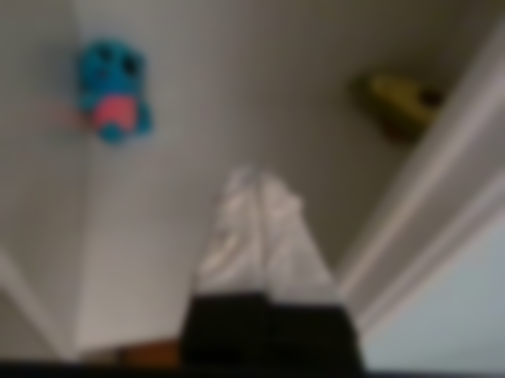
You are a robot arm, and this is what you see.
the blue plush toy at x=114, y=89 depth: 0.668 meters
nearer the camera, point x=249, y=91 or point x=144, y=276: point x=144, y=276
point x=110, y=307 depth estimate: 0.419 meters
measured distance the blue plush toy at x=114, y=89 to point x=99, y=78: 0.037 meters
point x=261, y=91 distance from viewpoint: 0.826 meters
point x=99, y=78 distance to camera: 0.657 meters
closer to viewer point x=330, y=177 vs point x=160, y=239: point x=160, y=239
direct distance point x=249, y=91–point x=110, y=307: 0.581 meters
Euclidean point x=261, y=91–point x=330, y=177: 0.283 meters
